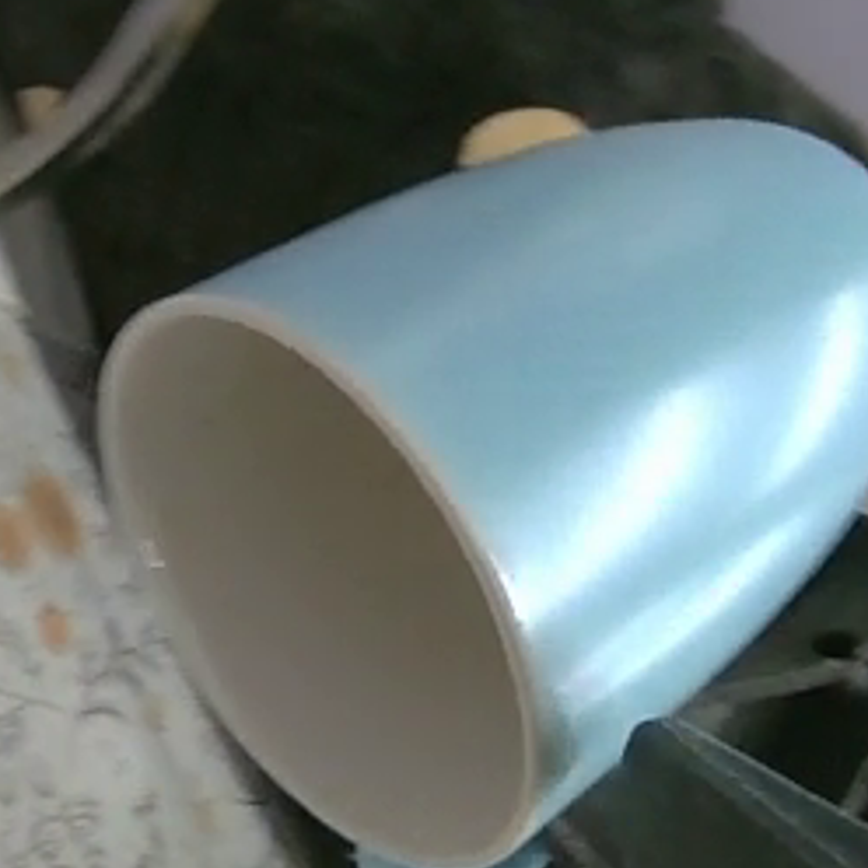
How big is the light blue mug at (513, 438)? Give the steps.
True span ≈ 11.8 cm
Endpoints: (214, 705), (837, 152)
Apparent span = √((837 - 214)² + (705 - 152)²) = 833 px
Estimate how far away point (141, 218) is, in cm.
57.1
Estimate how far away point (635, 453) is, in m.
0.152
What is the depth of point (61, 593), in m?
0.528
